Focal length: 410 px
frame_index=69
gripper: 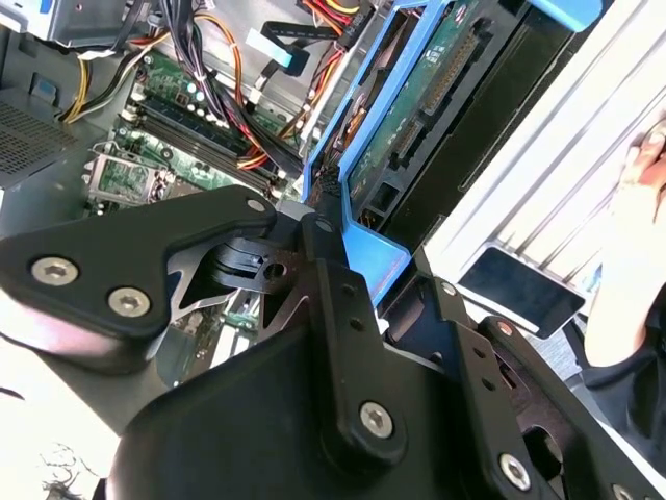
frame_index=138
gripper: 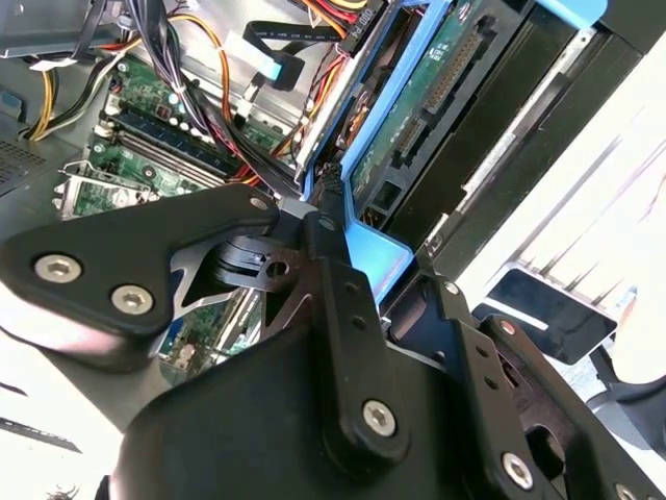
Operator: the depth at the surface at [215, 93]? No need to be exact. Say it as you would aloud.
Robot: Thirty-three centimetres
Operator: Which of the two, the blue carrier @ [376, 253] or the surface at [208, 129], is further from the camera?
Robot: The surface at [208, 129]
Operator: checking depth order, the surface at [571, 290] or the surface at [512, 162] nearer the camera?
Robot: The surface at [512, 162]
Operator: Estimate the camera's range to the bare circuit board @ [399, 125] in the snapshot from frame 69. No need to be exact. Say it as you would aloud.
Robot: Twelve centimetres
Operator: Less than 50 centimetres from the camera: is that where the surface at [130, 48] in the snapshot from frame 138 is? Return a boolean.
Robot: True
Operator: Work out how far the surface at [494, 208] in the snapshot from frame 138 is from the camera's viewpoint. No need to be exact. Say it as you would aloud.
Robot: Twenty centimetres
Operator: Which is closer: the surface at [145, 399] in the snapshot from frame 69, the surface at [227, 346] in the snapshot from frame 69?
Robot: The surface at [145, 399] in the snapshot from frame 69
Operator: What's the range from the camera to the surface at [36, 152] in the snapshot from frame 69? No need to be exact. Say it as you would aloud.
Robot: Thirty-two centimetres
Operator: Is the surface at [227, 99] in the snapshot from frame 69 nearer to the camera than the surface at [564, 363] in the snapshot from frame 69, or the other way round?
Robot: The surface at [227, 99] in the snapshot from frame 69
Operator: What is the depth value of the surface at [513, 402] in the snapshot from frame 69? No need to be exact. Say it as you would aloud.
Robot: Ten centimetres
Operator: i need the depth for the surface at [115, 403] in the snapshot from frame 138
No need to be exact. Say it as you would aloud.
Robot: Six centimetres
